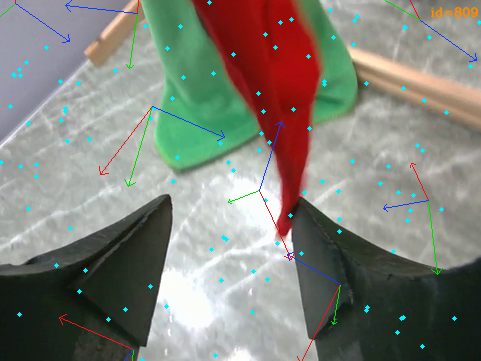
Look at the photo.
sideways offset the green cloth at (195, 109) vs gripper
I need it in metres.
Left by 0.045 m.
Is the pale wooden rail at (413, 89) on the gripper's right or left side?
Right.
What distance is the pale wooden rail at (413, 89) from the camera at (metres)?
Approx. 0.292 m.
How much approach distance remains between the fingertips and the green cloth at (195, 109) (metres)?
Approx. 0.184 m.
